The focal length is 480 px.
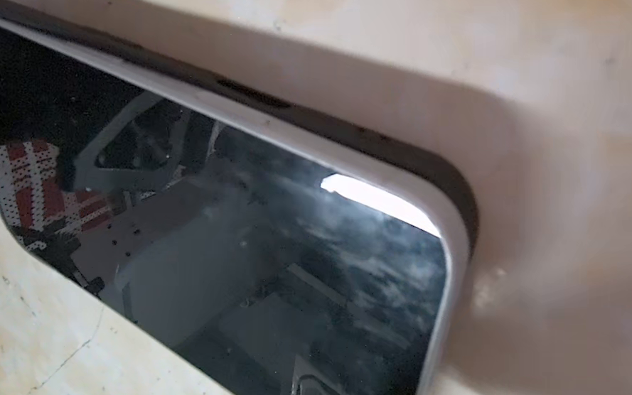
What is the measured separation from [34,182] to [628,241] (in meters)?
0.149

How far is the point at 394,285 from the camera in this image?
0.276 feet

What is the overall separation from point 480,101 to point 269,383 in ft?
0.255

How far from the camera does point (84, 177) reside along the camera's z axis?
0.426 ft

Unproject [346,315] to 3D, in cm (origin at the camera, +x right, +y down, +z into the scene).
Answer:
(0.7, 2.2, 9.3)

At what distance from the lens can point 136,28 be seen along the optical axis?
12.2cm

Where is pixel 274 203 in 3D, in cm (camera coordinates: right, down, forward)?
(-0.7, 0.1, 9.4)

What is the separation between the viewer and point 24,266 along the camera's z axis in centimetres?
19.7

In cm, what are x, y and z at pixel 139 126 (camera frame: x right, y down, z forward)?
(-3.7, -1.4, 11.0)

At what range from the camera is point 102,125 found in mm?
117

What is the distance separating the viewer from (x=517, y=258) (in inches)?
3.44

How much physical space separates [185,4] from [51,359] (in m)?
0.169

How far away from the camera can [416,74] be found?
0.086m

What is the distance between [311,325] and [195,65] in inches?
2.42

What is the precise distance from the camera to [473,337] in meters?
0.098

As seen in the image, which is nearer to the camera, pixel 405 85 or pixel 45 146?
pixel 405 85

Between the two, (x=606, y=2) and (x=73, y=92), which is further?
(x=73, y=92)

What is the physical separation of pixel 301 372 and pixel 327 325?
1.6 cm

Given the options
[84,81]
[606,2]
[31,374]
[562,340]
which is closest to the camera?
[606,2]

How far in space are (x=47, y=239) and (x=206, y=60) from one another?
81 mm

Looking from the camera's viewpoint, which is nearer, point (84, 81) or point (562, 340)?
point (562, 340)

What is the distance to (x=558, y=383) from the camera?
9.1 cm

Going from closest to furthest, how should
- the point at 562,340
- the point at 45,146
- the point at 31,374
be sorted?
the point at 562,340 < the point at 45,146 < the point at 31,374
